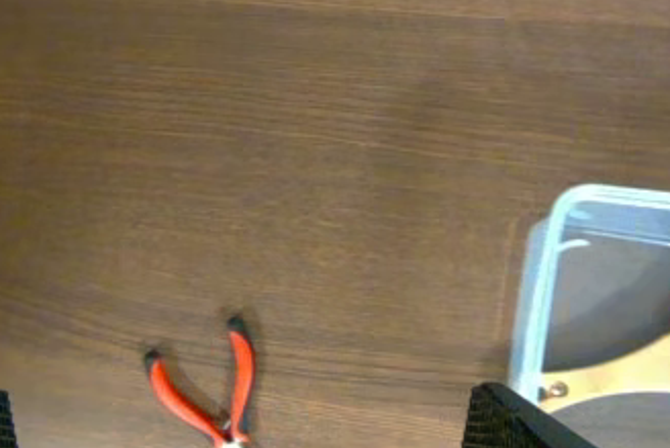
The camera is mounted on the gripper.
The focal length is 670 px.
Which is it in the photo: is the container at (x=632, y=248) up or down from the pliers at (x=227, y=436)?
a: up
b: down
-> a
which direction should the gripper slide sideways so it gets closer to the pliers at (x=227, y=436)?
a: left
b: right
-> a
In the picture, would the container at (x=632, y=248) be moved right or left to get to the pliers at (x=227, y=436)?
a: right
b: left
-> b
